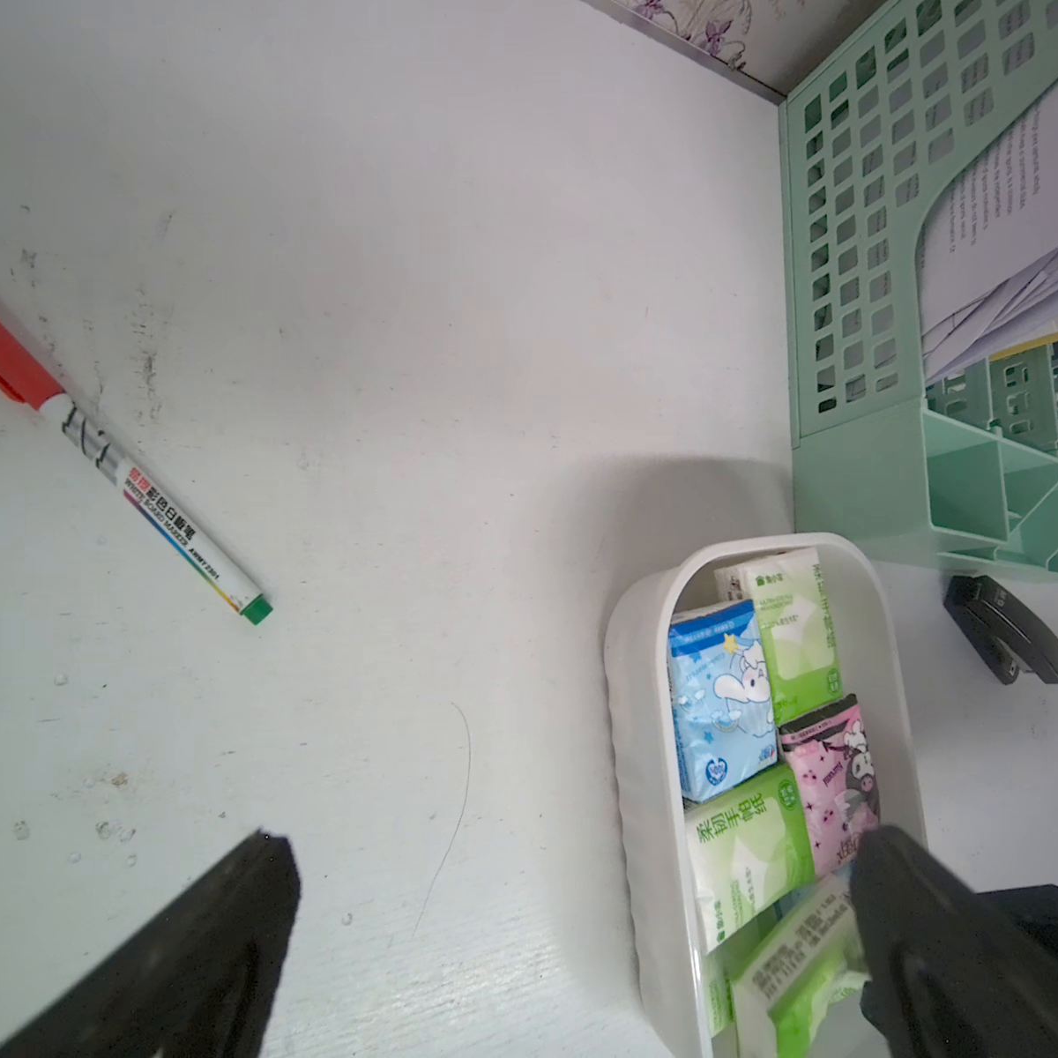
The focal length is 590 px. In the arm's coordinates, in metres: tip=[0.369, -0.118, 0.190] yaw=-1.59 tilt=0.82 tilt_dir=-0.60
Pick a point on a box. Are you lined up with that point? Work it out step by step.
Box: pixel (627, 778)
Where the gripper would land if lowered vertically: (363, 725)
Gap right in the picture ≈ 0.121 m
Gap up in the picture ≈ -0.030 m
Picture right, in the arm's axes = (cos(yaw), sin(yaw)) = (cos(-1.59), sin(-1.59)) = (-0.019, -1.000)
Picture up, in the arm's axes = (-sin(yaw), cos(yaw)) = (1.000, -0.019)
Move = gap right · picture right + gap up · picture up = 0.121 · (-0.019, -1.000) + (-0.030) · (1.000, -0.019) = (-0.032, -0.120) m
Goal = tip + move = (0.369, -0.118) + (-0.032, -0.120) = (0.337, -0.238) m
Distance to move = √((-0.032)² + (-0.120)²) = 0.124 m
Lined up (within 0.02 m)? 0.124 ≥ 0.02, so no
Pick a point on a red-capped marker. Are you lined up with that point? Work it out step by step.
Red-capped marker: pixel (100, 448)
Where the gripper would land if lowered vertically: (363, 725)
Gap right in the picture ≈ -0.097 m
Gap up in the picture ≈ 0.097 m
Picture right, in the arm's axes = (cos(yaw), sin(yaw)) = (cos(-1.59), sin(-1.59)) = (-0.019, -1.000)
Picture up, in the arm's axes = (-sin(yaw), cos(yaw)) = (1.000, -0.019)
Move = gap right · picture right + gap up · picture up = -0.097 · (-0.019, -1.000) + 0.097 · (1.000, -0.019) = (0.099, 0.095) m
Goal = tip + move = (0.369, -0.118) + (0.099, 0.095) = (0.468, -0.023) m
Distance to move = √(0.099² + 0.095²) = 0.137 m
Lined up (within 0.02 m)? 0.137 ≥ 0.02, so no
